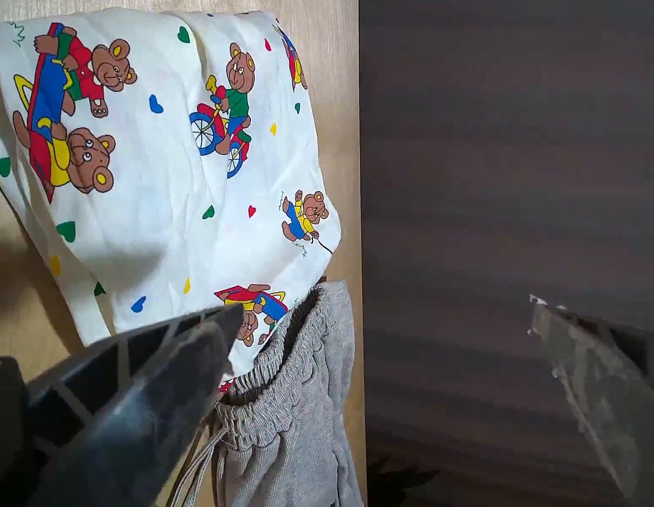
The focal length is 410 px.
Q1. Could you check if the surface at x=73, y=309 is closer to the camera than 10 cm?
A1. no

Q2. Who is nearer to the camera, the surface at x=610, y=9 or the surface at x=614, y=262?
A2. surface at x=610, y=9

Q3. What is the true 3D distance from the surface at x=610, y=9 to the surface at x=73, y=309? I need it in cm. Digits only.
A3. 96.4

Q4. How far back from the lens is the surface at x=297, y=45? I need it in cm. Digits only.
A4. 36.3

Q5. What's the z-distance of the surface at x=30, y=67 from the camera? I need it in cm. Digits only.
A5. 15.6

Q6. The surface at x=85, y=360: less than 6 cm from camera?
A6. no

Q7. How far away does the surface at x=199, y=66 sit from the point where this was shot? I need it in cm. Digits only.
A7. 21.9

